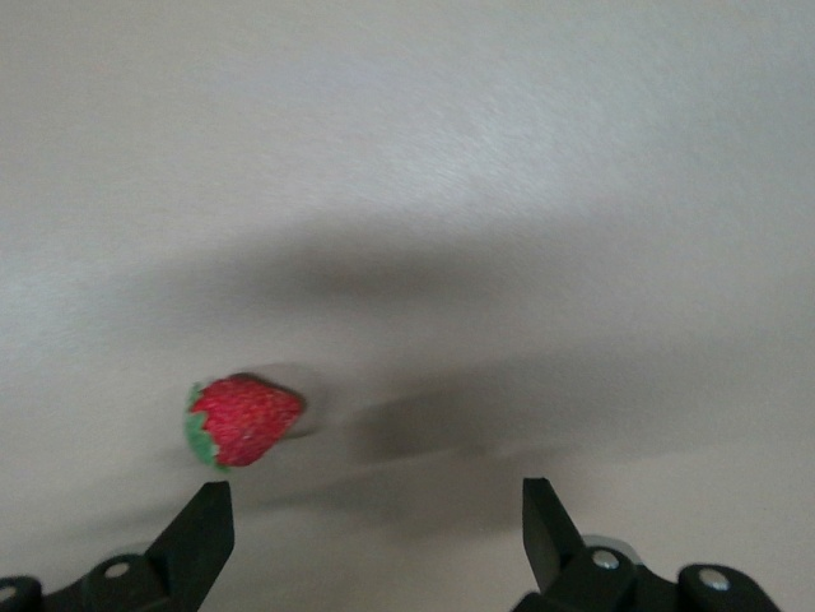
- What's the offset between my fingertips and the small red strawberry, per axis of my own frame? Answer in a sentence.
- In gripper coordinates, the offset from the fingertips to the small red strawberry is 5 centimeters left, 2 centimeters up and 0 centimeters forward.
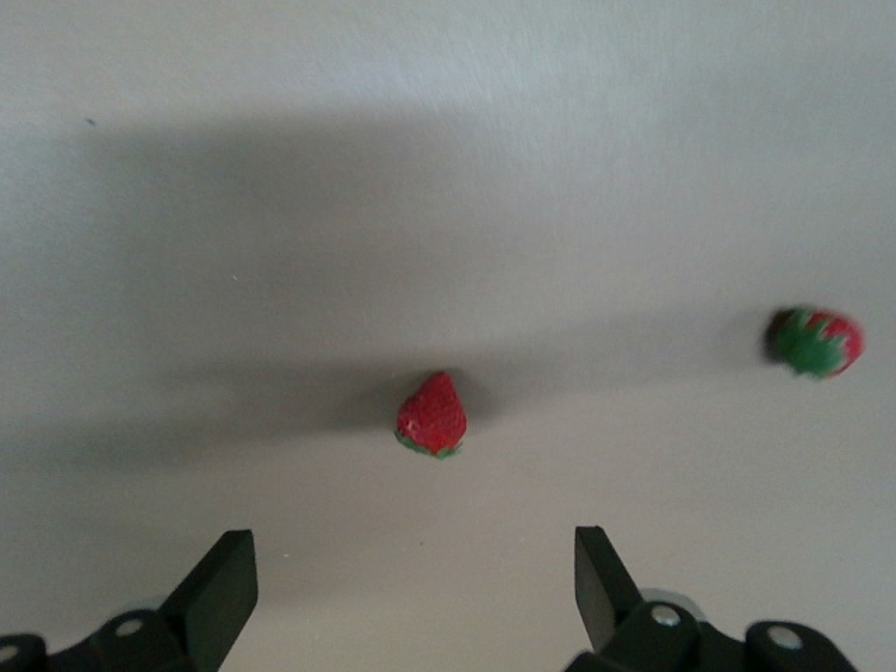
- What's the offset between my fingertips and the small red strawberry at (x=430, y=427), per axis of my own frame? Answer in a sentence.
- In gripper coordinates, the offset from the fingertips to the small red strawberry at (x=430, y=427) is 0 centimeters right, 1 centimeter up and 7 centimeters forward.
